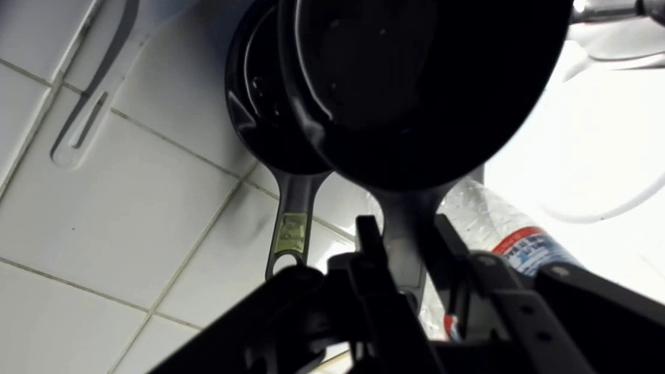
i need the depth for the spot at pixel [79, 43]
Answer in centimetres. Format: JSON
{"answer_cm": 20.9}
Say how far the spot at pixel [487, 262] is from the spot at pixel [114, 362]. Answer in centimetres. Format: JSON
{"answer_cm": 27.9}
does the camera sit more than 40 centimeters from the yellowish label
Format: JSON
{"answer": false}
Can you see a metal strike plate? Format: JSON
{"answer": false}
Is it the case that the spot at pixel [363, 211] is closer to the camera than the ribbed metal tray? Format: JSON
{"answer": null}
